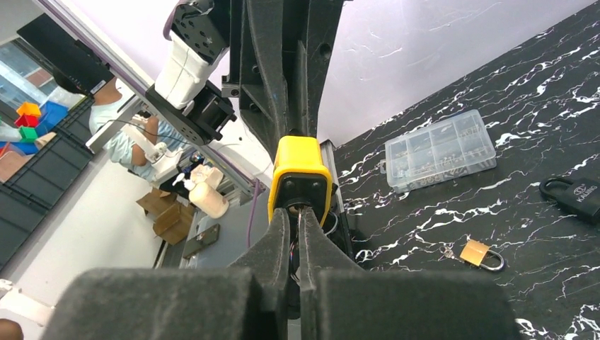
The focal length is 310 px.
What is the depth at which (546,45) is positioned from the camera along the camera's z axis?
2.231ft

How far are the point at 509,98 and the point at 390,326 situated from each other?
2.537ft

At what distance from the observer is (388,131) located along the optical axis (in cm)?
80.9

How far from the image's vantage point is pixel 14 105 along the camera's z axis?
2439mm

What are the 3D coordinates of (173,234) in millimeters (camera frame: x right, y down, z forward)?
(-1088, 522, 2623)

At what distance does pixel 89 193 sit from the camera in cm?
232.7

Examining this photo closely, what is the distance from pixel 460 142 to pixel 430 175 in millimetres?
89

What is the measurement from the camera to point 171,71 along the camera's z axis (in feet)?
1.359

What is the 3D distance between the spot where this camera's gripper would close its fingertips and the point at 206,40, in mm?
237

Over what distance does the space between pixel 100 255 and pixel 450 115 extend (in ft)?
7.945

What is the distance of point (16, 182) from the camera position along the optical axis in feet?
6.341

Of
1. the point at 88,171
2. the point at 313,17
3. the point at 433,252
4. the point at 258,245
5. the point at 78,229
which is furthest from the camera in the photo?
the point at 88,171

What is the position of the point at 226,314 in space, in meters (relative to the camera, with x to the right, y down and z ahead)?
(-0.008, 0.015, 0.032)

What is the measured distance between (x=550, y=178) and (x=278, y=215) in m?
0.544

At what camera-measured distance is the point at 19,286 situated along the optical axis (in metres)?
1.736

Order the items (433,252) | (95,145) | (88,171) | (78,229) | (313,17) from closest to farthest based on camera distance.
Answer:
(313,17) → (433,252) → (95,145) → (78,229) → (88,171)

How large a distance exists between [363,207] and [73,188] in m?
2.386

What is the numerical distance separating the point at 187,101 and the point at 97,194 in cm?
240.3

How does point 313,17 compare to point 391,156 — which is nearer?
point 313,17

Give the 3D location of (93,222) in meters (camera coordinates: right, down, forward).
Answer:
(-1.534, 0.366, 2.246)

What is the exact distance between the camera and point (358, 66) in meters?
0.792

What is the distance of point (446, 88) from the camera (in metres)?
0.784

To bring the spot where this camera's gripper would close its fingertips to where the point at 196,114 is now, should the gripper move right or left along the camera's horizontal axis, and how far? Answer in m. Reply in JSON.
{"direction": "left", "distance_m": 0.167}

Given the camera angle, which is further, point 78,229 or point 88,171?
point 88,171

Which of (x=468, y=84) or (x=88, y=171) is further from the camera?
(x=88, y=171)

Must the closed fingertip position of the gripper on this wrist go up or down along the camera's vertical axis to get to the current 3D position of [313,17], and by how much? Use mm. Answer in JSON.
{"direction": "up", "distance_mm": 111}

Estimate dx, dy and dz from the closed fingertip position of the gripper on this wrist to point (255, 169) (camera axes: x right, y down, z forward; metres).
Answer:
(-0.079, -0.024, 0.441)
